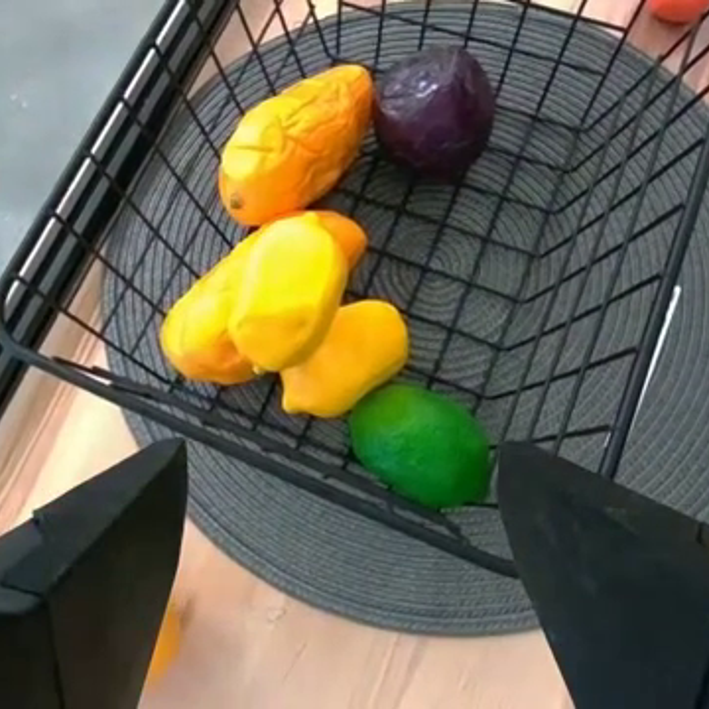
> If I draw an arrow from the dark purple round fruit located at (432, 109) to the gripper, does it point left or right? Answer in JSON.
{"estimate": "left"}
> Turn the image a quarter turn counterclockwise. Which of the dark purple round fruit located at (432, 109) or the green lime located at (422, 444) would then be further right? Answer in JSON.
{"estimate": "the green lime"}
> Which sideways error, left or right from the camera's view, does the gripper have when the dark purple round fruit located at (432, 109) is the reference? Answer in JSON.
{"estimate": "left"}
